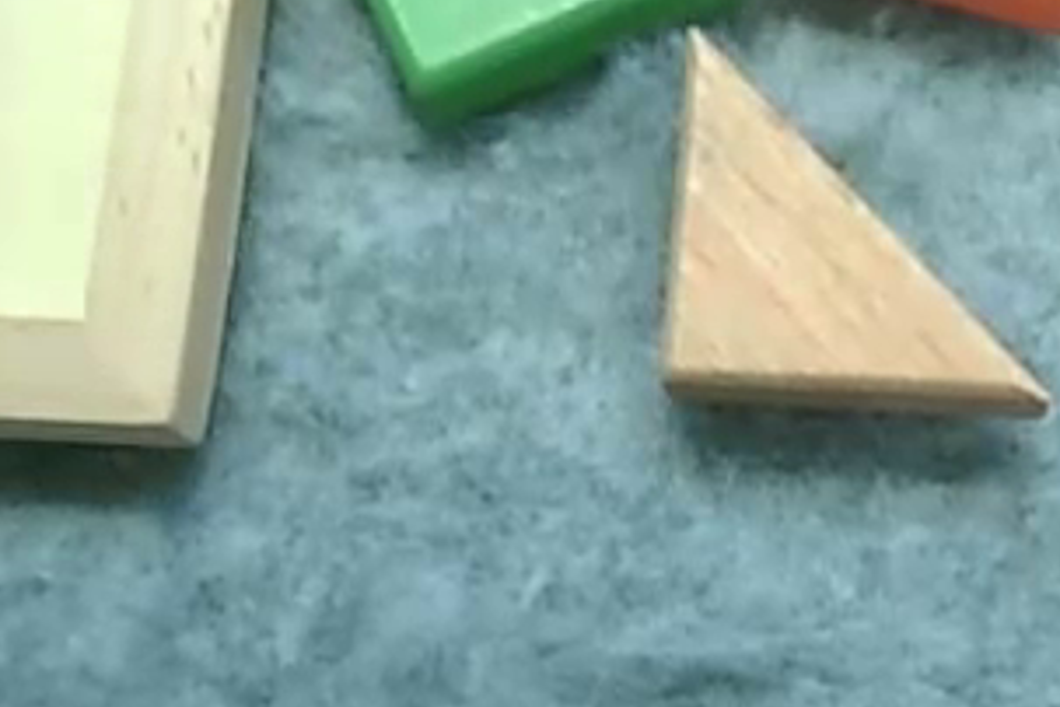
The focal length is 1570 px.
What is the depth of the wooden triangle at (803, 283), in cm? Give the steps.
Physical size ≈ 2.4 cm
Endpoints: (686, 397), (876, 215)
Size in pixels = √((876 - 686)² + (397 - 215)²) = 263 px
Distance = focal length × physical size / size in pixels = 1570 × 2.4 / 263 = 14.3 cm
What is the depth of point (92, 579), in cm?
14.9
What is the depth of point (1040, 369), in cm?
15.2
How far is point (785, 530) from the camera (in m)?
0.149
